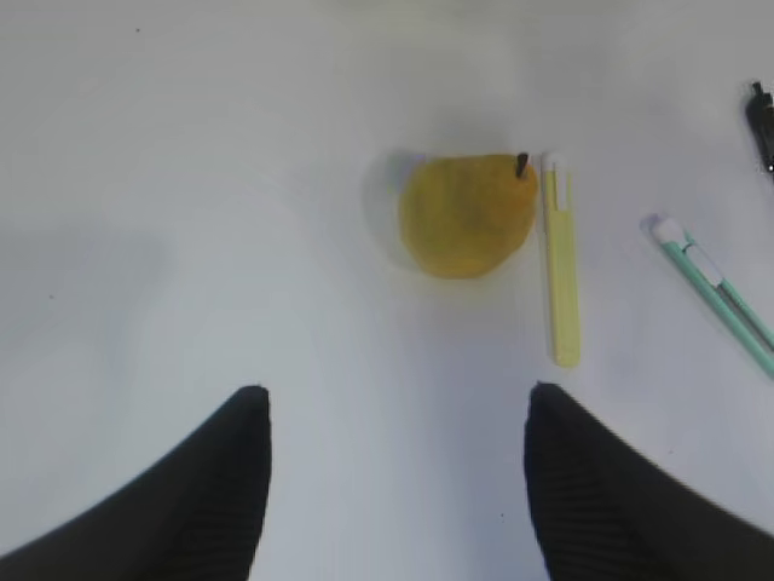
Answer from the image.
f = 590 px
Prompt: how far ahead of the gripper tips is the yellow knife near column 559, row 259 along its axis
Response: 23.7 centimetres

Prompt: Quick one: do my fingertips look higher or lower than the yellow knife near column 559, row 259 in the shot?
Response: lower

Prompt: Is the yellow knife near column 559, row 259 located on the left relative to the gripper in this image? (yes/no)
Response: no

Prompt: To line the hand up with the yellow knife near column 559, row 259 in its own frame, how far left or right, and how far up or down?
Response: 9.9 centimetres to the right, then 5.0 centimetres down

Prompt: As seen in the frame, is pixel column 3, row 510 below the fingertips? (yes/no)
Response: yes

